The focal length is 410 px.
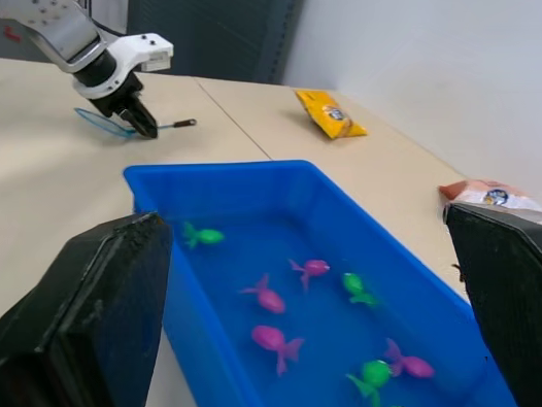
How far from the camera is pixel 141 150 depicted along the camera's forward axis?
50.9 centimetres

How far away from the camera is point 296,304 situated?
0.33 m

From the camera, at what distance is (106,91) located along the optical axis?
1.525ft

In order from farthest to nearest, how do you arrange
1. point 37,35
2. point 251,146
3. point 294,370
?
1. point 251,146
2. point 37,35
3. point 294,370

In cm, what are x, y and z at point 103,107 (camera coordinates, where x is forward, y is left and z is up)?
(49.0, 19.9, 11.4)

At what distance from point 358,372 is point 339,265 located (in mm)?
113

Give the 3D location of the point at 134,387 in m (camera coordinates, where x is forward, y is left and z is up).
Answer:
(0.071, 0.024, -0.032)

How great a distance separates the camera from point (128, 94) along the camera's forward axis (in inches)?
19.11

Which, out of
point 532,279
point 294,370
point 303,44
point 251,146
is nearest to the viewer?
point 532,279

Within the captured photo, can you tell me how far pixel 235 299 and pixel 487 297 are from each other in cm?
25.6

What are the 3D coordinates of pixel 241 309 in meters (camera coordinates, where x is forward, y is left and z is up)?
(0.311, 0.022, -0.081)

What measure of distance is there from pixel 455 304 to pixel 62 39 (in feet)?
1.43

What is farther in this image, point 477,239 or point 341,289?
point 341,289

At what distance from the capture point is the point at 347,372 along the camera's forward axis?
0.28 metres

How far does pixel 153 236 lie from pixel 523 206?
63.6 cm

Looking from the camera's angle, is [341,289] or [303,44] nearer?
[341,289]

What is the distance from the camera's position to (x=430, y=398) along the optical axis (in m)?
0.28

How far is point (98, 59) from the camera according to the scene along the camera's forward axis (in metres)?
0.45

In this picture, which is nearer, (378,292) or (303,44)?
(378,292)

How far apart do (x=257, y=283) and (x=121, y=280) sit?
278mm

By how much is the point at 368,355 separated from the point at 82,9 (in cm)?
41.9

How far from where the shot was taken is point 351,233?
1.237ft

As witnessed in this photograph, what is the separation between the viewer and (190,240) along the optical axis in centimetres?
35.9
